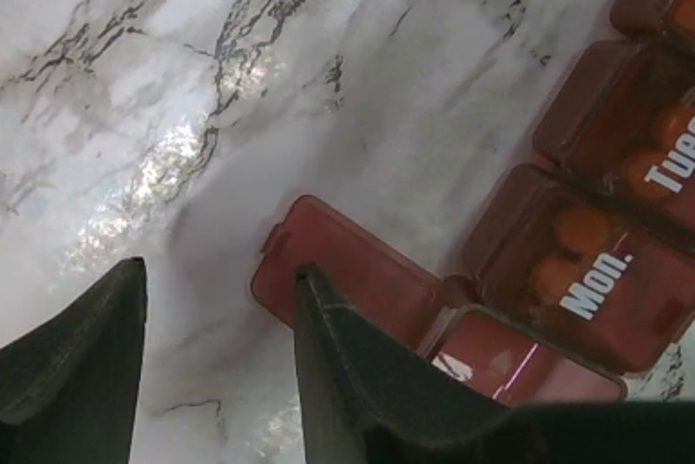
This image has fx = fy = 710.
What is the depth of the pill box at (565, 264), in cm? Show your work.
Real size ≈ 4.3 cm
Edge pixels: (481, 217), (683, 330)
Size in the image = √((683 - 481)² + (330 - 217)²) = 231 px
Depth = focal length · real size / size in the image = 710 · 4.3 / 231 = 13.2 cm
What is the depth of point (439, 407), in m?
0.07
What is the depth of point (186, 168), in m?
0.16
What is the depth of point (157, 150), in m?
0.16
